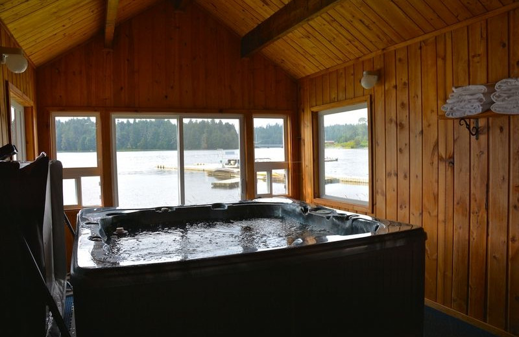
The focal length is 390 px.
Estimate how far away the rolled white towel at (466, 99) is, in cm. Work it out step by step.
Opposite edges: (447, 98), (490, 97)
Real size ~ 27.5 cm
Size in pixels = sqrt((490 - 447)**2 + (98 - 97)**2) = 43 px
Depth = focal length * real size / size in pixels = 390 * 27.5 / 43 = 249.4 cm
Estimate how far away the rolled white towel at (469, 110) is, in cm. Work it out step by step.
Opposite edges: (442, 111), (490, 108)
Real size ~ 31.2 cm
Size in pixels = sqrt((490 - 442)**2 + (111 - 108)**2) = 48 px
Depth = focal length * real size / size in pixels = 390 * 31.2 / 48 = 253.5 cm
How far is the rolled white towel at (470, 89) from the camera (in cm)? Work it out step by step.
Opposite edges: (451, 89), (494, 88)
Real size ~ 26.8 cm
Size in pixels = sqrt((494 - 451)**2 + (89 - 88)**2) = 43 px
Depth = focal length * real size / size in pixels = 390 * 26.8 / 43 = 243.1 cm
